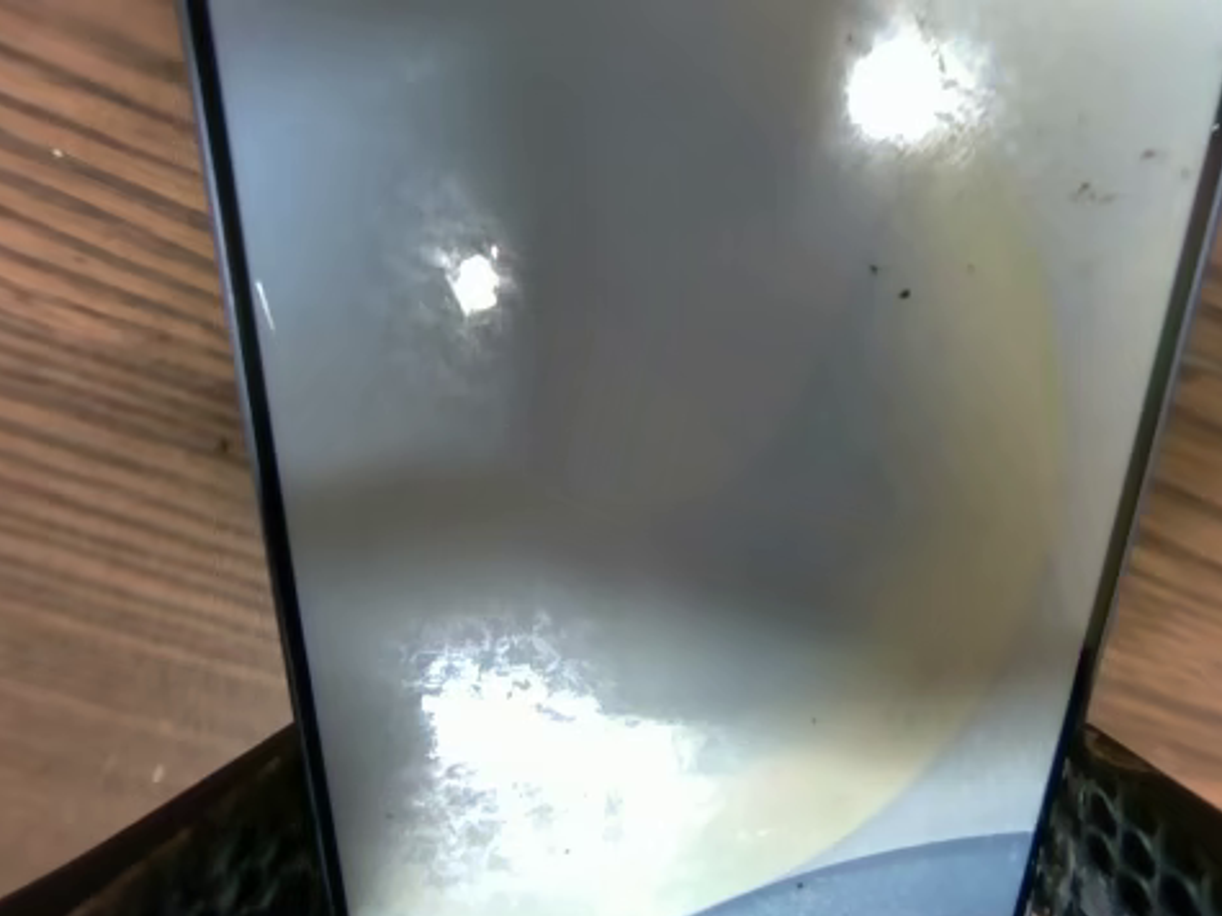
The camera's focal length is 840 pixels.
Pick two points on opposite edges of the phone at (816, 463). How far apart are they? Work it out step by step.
True size ~ 7.5 cm
Opposite edges: (253, 463), (1146, 463)
Size in the image = 1146 - 253 = 893 px
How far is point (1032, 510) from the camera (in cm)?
7.1
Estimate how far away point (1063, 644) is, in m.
0.08
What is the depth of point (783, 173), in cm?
6.0
